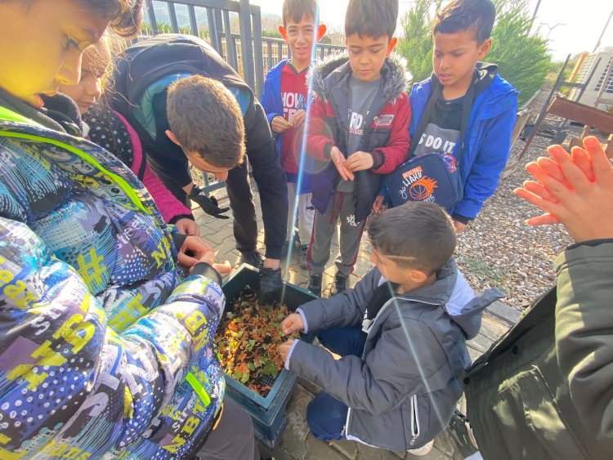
Operator: Which is further off, the black glove at pixel (208, 203) or the dark trousers at pixel (325, 404)?
Robot: the black glove
Operator: What's the z-distance of the plastic crate at pixel (283, 381) from the camera?
Robot: about 90.3 centimeters
